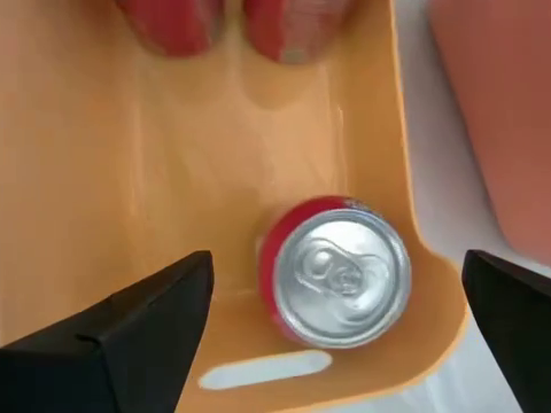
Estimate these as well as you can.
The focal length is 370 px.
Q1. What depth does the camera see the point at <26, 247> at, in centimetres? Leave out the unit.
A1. 15.7

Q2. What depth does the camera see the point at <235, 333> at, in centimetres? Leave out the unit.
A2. 21.5

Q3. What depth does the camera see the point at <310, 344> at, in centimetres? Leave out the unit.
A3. 14.4

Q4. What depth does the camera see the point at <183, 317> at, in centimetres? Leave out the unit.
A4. 8.6

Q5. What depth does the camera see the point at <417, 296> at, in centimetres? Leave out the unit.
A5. 17.8

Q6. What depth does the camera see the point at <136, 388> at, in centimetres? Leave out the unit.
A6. 6.9

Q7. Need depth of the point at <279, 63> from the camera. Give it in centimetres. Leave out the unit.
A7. 26.1

